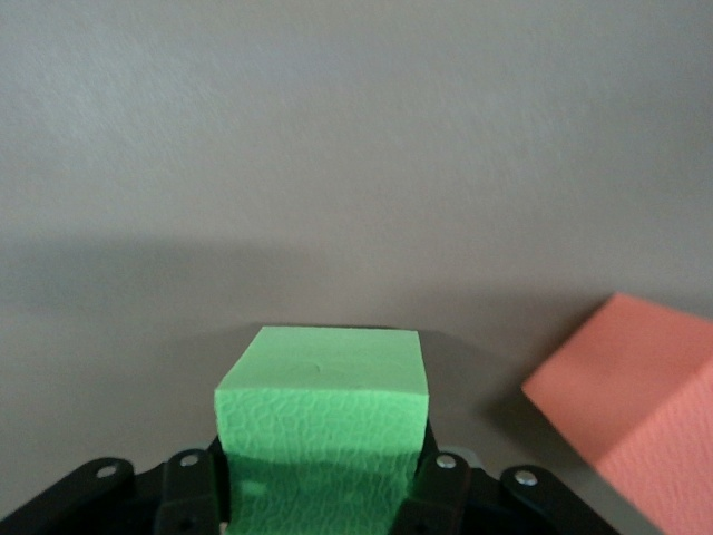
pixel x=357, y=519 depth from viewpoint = 117 mm
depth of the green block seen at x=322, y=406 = 111 mm
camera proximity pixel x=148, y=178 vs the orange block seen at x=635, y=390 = the orange block seen at x=635, y=390
